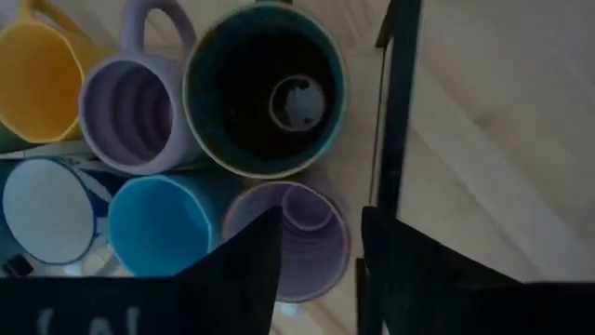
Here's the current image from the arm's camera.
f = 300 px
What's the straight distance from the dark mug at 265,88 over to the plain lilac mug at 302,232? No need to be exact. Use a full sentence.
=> Going straight from the dark mug at 265,88 to the plain lilac mug at 302,232 covers 5 in.
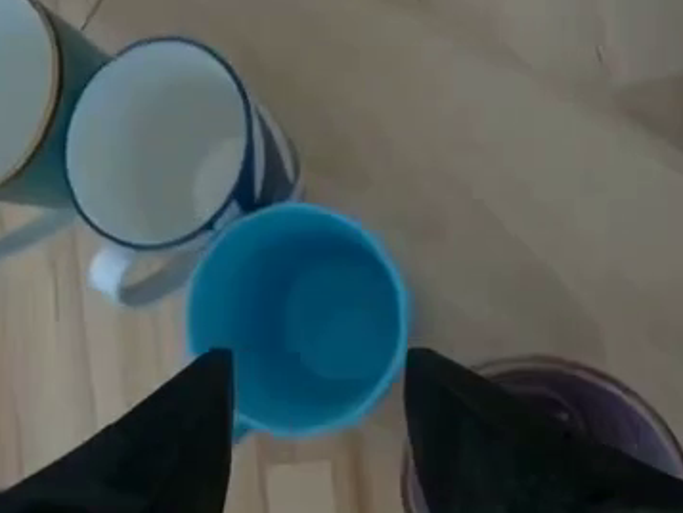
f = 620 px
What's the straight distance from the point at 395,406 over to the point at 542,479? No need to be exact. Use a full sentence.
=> Going straight from the point at 395,406 to the point at 542,479 covers 10 in.
